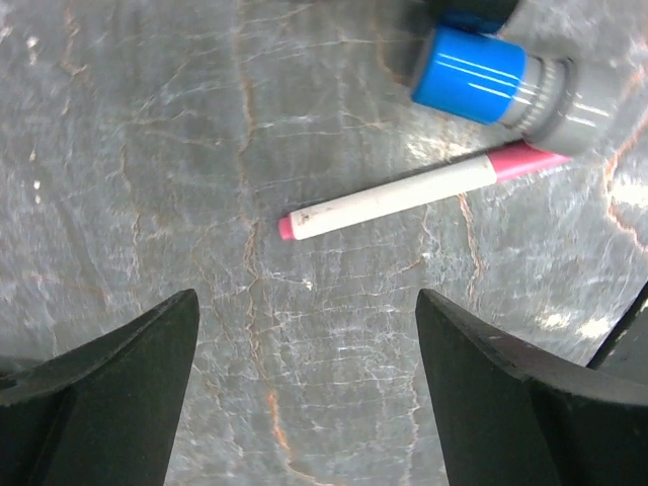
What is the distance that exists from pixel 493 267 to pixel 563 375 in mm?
139

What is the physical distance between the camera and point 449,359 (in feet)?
0.37

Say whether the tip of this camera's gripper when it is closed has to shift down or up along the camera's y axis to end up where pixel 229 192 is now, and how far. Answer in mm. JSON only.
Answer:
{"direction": "up", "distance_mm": 41}

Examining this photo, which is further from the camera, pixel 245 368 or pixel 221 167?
pixel 245 368

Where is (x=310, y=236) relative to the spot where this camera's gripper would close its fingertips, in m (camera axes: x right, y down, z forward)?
(0.000, -0.022, 0.045)

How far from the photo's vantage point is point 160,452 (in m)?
0.11

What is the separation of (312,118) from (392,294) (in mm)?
95

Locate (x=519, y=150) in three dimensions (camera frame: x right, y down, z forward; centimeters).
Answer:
(7.8, -3.7, 17.7)

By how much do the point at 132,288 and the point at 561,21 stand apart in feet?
0.72

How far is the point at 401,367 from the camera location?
0.24 meters

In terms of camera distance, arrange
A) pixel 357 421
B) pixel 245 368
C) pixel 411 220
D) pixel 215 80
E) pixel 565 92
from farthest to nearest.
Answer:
1. pixel 357 421
2. pixel 245 368
3. pixel 411 220
4. pixel 215 80
5. pixel 565 92

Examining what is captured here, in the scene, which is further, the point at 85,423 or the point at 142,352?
the point at 142,352

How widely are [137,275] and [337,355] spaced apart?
113 millimetres

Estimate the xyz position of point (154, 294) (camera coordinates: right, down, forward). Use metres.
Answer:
(-0.087, 0.026, 0.221)

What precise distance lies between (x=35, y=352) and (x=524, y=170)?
10.58 inches

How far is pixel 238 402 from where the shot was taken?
26.0cm

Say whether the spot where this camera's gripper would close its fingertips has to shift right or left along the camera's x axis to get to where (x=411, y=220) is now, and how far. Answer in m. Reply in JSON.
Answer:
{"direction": "right", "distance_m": 0.045}

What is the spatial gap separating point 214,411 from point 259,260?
0.376ft

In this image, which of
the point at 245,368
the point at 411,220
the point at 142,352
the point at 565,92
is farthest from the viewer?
the point at 245,368

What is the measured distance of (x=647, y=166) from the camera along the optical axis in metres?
0.19

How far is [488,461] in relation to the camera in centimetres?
8.8

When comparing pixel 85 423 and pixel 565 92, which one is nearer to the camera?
pixel 85 423

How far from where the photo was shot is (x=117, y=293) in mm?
221

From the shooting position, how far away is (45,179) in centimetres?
19.0

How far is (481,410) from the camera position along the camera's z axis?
0.09 m

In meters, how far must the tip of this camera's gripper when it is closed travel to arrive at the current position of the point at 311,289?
0.07

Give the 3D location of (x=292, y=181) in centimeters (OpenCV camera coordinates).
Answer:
(-1.4, -2.7, 19.1)
